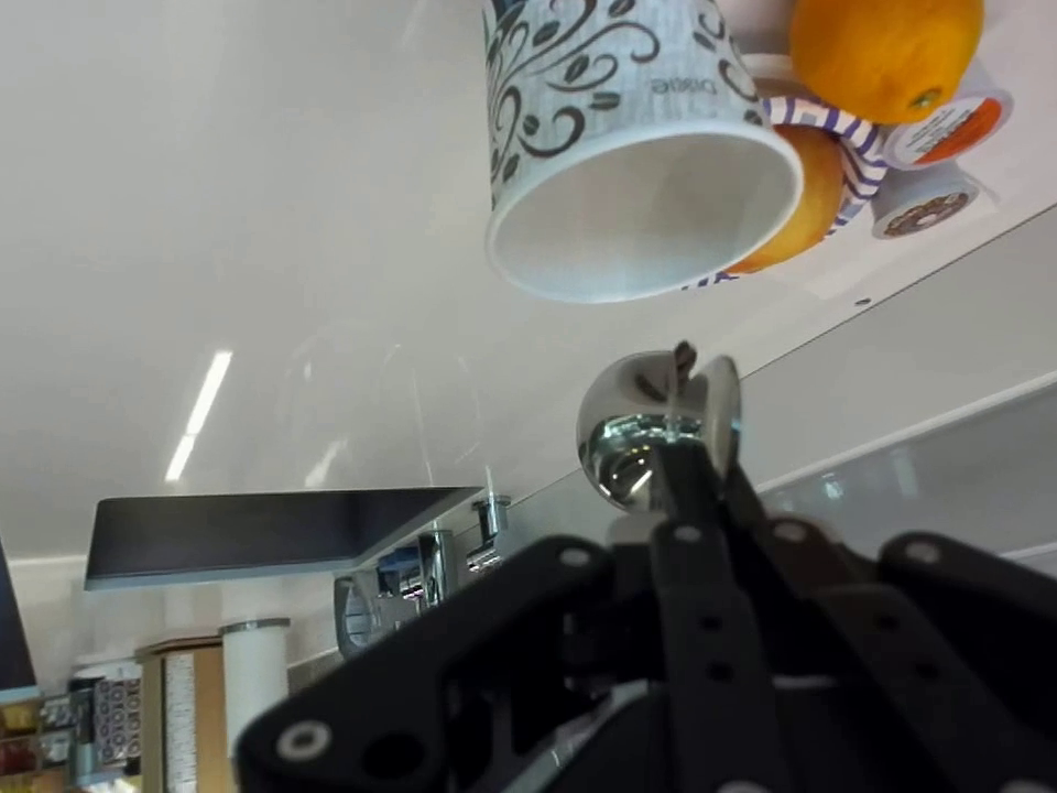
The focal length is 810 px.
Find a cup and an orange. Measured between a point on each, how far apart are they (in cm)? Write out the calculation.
Cup: at (646, 169), depth ~ 24.5 cm
Orange: at (881, 51), depth ~ 26.8 cm
Offset across the image ~ 9.2 cm
Depth offset = 26.8 - 24.5 = 2.3 cm
Distance = sqrt(offset across the image**2 + depth offset**2) = sqrt(9.2**2 + 2.3**2) = 9.5 cm
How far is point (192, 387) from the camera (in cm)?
53.0
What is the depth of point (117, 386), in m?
0.51
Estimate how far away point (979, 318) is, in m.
0.54
